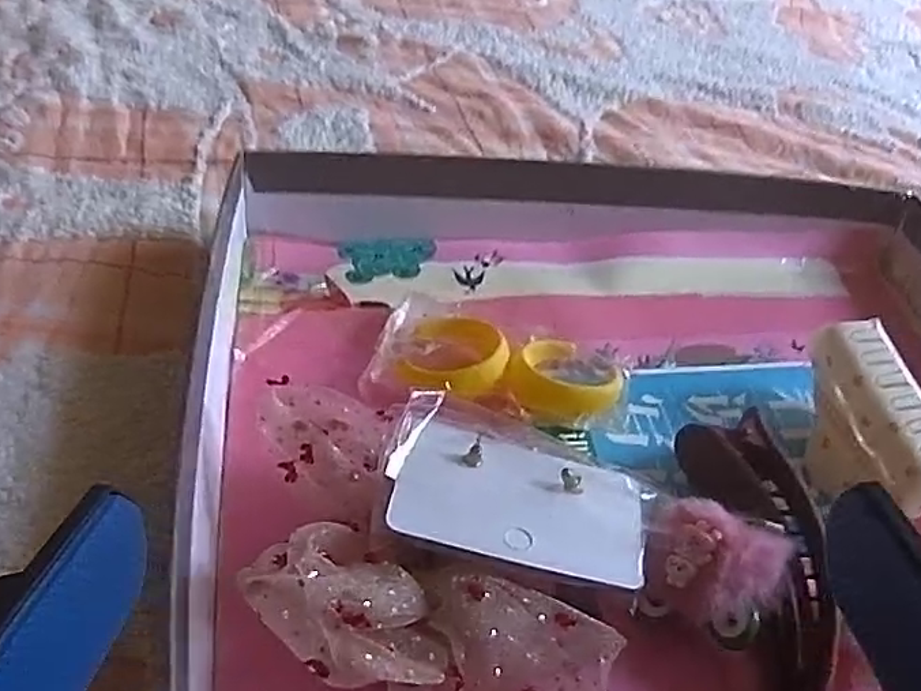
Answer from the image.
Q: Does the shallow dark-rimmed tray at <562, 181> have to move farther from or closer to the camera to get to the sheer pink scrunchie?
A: Closer.
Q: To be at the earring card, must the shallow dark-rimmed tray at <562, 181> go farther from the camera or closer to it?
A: Closer.
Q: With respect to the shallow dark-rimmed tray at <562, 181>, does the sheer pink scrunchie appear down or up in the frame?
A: Down.
